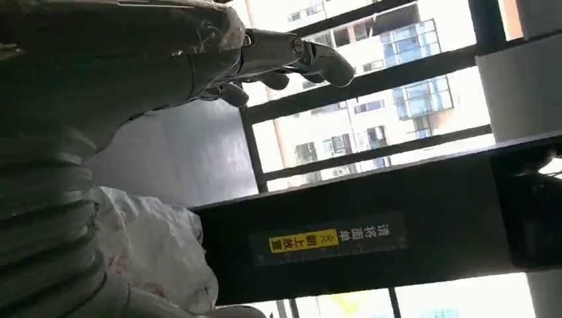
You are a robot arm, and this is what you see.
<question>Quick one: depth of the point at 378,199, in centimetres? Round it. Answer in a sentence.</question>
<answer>The z-distance from the camera to the point at 378,199 is 35 centimetres.</answer>
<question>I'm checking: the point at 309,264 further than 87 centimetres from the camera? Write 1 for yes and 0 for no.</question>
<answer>0</answer>
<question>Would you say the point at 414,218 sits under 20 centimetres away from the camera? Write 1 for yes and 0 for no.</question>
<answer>0</answer>
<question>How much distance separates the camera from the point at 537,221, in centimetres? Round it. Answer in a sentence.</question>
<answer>The point at 537,221 is at a depth of 31 centimetres.</answer>
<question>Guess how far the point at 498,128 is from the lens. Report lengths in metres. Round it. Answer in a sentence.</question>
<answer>In camera coordinates, the point at 498,128 has a depth of 1.89 metres.</answer>
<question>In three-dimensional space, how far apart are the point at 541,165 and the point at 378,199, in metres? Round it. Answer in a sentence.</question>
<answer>The 3D distance between the point at 541,165 and the point at 378,199 comes to 0.18 metres.</answer>
